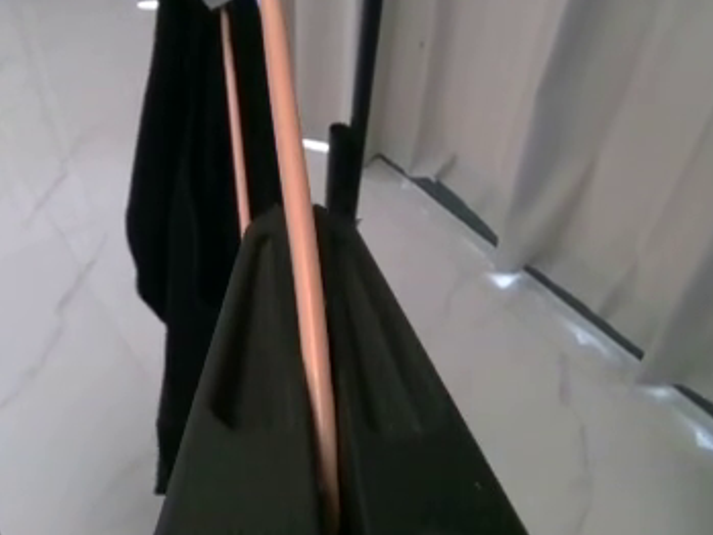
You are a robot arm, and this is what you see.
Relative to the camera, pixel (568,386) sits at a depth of 59 in.
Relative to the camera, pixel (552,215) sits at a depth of 62 in.
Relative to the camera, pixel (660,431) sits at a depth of 57 in.
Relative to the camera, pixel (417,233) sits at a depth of 70 in.
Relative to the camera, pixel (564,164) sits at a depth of 60 in.
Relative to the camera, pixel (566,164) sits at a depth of 60 in.
